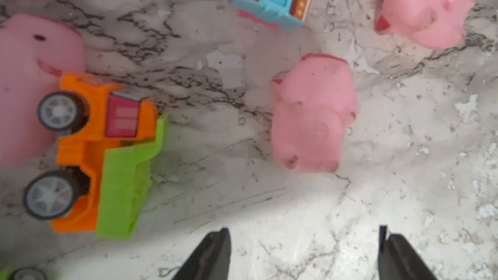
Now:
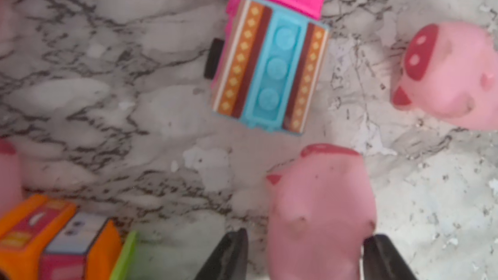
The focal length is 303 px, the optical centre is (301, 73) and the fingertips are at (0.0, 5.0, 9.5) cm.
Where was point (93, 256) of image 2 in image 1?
[144, 106]
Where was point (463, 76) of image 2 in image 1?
out of view
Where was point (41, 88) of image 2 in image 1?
out of view
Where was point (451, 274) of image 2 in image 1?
[422, 178]
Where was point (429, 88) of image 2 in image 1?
[401, 3]
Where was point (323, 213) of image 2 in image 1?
[316, 100]
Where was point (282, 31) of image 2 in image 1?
out of view
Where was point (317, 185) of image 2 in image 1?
[312, 80]
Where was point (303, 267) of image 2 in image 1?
[297, 139]
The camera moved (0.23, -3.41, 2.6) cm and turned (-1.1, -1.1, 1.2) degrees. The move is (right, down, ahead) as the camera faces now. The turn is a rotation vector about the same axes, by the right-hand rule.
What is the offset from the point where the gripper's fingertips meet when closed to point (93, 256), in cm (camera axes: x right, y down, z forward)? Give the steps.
Match in image 1: (144, 106)
Lens distortion: small
With the camera's turn undone = (144, 106) rotated by (1.1, 1.1, -1.2) degrees = (152, 103)
Disparity in y = 103 - 256 = -153 px
Pixels from centre = 103 - 73 = 30 px
Depth = (focal length * move down - pixels from centre * move ahead) / disparity = (303 * (-3.41) - 30 * 2.6) / (-153) = (-1033.23 - 78) / (-153) = -1111.23 / (-153) = 7.3 cm
Right of the camera ~ -5.0 cm
Down from the camera ~ 4.1 cm
Offset = (right, down, depth) - fingertips = (-5.0, 4.1, 7.3) - (0.0, 5.0, 9.5) = (-5.0, -0.9, -2.2) cm
Is that point where the fingertips would close? no
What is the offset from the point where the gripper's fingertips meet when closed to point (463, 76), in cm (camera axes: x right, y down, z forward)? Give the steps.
Match in image 1: out of view, so can't triangulate
Depth by eye ~ 9.7 cm
Right of the camera = (x - centre x) * depth / focal length = (463 - 301) * 9.7 / 303 = 5.2 cm
Down from the camera = (y - centre y) * depth / focal length = (76 - 73) * 9.7 / 303 = 0.1 cm
Offset = (right, down, depth) - fingertips = (5.2, 0.1, 9.7) - (0.0, 5.0, 9.5) = (5.2, -4.9, 0.2) cm
Is that point where the fingertips would close? no
